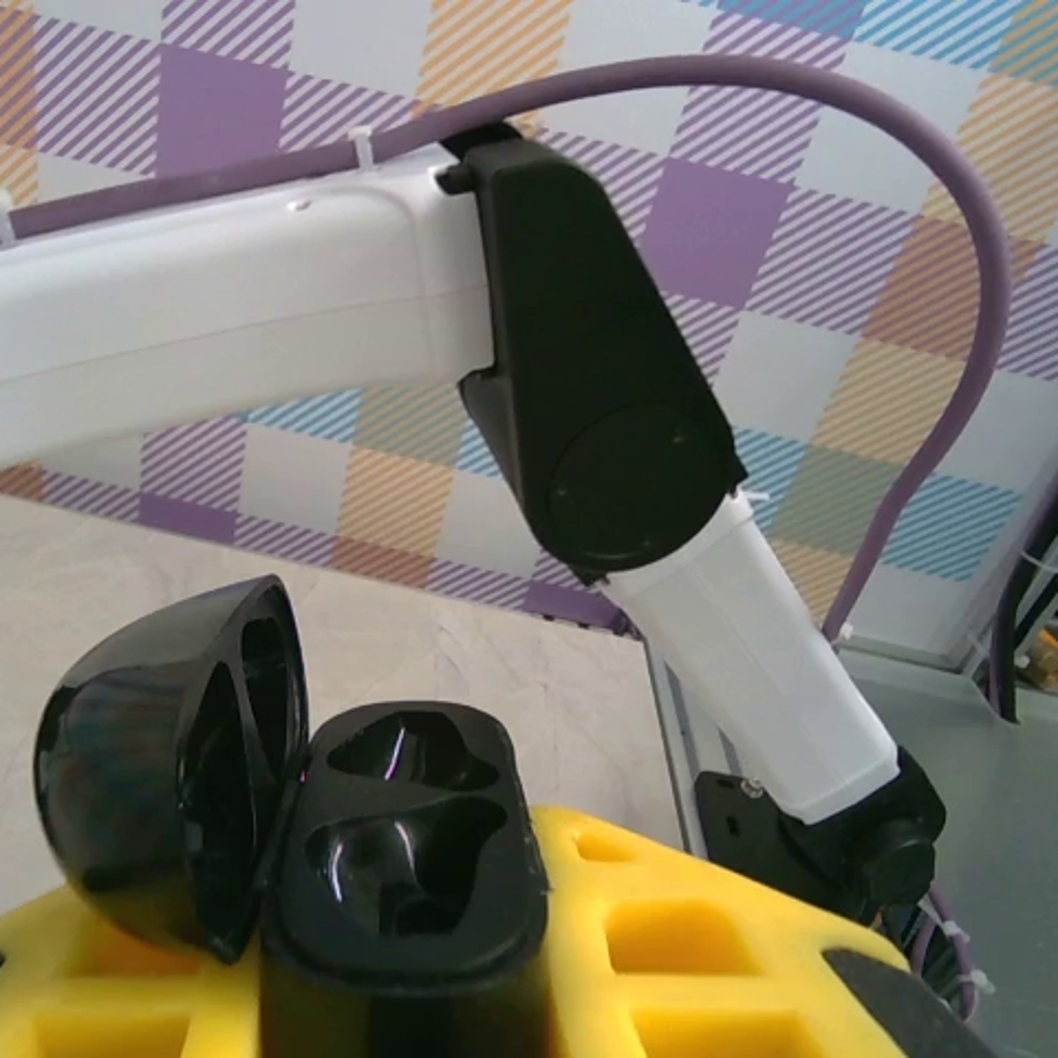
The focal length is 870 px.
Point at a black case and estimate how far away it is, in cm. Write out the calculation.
Position in the image: (375, 843)
Edge pixels: (97, 646), (538, 1018)
Size in pixels = √((538 − 97)² + (1018 − 646)²) = 577 px
Real size ≈ 4.2 cm
Distance = focal length × real size ÷ size in pixels = 870 × 4.2 ÷ 577 = 6.3 cm
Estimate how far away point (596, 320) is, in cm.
21.4
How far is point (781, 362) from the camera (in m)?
0.645
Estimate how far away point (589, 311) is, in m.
0.212
